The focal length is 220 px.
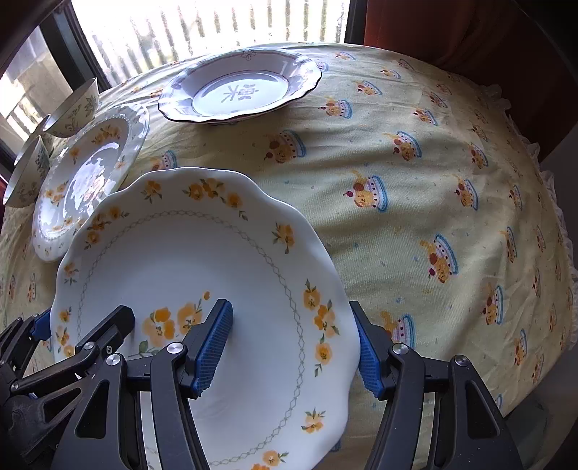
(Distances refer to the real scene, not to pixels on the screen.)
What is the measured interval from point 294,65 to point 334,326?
0.270m

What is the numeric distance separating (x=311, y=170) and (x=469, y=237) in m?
0.157

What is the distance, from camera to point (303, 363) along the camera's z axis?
3.84 inches

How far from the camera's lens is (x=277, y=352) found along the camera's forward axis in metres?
0.106

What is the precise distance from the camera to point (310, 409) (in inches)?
3.28

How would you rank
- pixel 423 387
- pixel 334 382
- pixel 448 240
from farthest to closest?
pixel 448 240 → pixel 334 382 → pixel 423 387

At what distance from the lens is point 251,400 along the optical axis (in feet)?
0.333

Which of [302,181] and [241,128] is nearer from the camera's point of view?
[302,181]

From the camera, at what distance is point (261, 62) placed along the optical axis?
0.696 ft

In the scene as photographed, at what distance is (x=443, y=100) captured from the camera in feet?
0.728

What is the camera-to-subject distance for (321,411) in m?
0.079

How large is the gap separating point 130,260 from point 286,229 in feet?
0.370

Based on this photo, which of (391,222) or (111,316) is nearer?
(111,316)

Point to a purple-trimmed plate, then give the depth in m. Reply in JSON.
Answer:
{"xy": [242, 90], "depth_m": 0.206}

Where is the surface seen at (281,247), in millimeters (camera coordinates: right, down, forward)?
(-3, 0, 112)

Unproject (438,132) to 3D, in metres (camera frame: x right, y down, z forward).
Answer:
(0.175, -0.134, 0.188)

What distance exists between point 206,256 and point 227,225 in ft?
0.077

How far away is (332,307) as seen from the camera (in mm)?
93
